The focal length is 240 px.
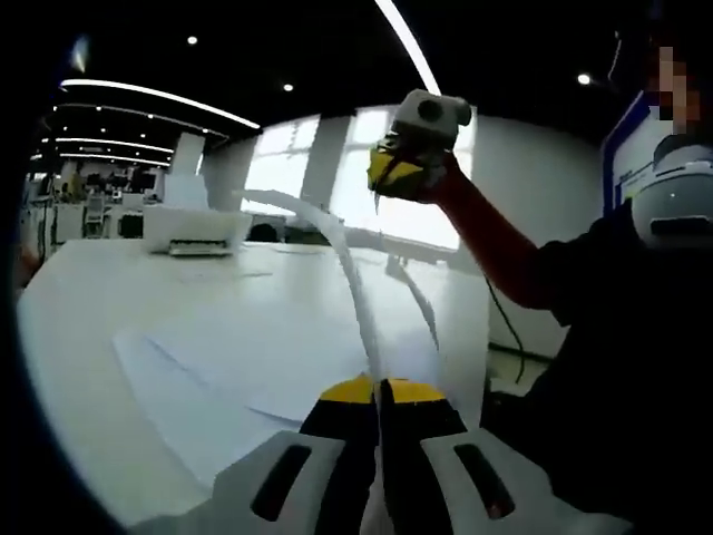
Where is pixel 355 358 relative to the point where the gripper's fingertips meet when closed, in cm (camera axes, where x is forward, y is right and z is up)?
(17.0, -2.6, -6.9)

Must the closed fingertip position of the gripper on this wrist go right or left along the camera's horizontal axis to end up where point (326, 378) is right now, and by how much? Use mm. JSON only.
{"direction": "left", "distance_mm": 53}

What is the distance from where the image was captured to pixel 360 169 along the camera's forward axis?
9.739 feet

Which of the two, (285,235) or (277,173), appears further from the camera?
(277,173)

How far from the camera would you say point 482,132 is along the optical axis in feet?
7.50

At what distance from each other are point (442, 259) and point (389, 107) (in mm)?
2265

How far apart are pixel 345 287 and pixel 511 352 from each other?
235.7cm

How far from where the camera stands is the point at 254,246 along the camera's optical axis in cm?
103.5

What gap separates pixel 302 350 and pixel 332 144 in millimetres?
3546

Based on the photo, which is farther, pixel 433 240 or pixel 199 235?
pixel 433 240

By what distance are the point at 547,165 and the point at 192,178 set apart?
314.6cm

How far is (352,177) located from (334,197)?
0.38 meters

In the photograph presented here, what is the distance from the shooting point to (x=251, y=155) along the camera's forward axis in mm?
4097

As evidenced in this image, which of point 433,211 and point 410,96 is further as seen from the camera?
point 433,211

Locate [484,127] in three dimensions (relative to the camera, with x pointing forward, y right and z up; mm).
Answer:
(2275, 1303, 1713)

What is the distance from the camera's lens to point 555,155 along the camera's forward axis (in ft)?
6.30

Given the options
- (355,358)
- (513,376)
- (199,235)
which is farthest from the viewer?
(513,376)

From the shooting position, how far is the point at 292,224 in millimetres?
2901

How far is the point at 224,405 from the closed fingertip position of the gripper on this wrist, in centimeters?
15.0

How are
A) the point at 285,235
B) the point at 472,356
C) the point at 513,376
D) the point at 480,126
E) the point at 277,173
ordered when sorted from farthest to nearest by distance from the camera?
the point at 277,173, the point at 285,235, the point at 480,126, the point at 513,376, the point at 472,356

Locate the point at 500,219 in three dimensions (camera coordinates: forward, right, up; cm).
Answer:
(31.9, 18.9, 7.5)

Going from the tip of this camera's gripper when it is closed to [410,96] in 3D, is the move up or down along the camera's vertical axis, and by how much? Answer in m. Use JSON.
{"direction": "up", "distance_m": 0.245}

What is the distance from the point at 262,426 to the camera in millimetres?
142

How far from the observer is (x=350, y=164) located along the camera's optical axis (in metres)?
3.04

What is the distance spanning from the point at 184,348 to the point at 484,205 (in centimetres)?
44.5

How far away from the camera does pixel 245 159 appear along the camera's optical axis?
4178 millimetres

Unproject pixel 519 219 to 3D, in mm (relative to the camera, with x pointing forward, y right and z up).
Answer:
(2174, 1546, 533)
